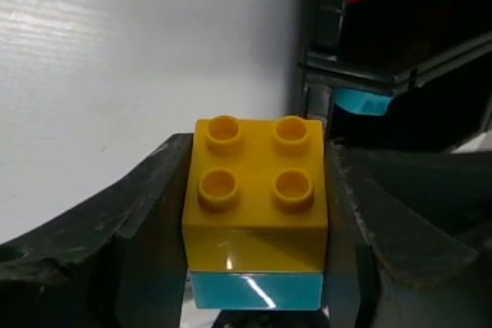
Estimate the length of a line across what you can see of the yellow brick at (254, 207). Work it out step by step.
Actual span ≈ 3.5 cm
Edge pixels: (254, 120), (254, 271)
Apparent span = 271 - 120 = 151 px
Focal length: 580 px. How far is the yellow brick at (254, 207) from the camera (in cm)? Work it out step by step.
Depth = focal length * actual span / apparent span = 580 * 3.5 / 151 = 13.4 cm
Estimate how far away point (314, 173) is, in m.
0.13
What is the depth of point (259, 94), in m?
0.43
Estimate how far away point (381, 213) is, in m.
0.09
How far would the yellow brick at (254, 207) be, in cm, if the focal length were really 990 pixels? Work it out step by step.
Depth = focal length * actual span / apparent span = 990 * 3.5 / 151 = 22.9 cm
